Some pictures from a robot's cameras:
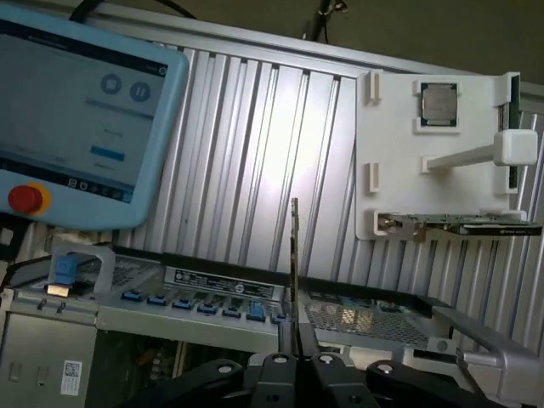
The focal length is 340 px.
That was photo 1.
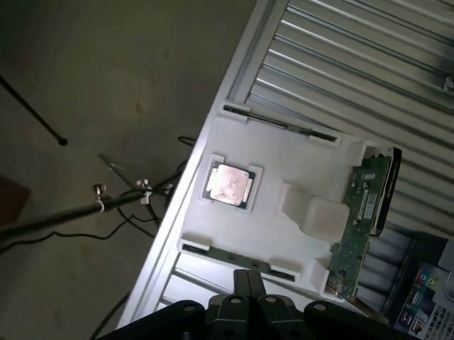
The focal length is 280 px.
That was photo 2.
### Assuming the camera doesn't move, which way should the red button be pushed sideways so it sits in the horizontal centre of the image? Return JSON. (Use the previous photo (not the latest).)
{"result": "right"}

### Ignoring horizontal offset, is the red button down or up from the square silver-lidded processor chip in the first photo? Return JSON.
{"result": "down"}

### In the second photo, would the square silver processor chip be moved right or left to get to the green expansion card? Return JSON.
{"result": "right"}

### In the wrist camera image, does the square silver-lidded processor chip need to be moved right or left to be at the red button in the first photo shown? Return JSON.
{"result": "left"}

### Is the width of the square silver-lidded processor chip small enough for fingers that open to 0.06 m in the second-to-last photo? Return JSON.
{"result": true}

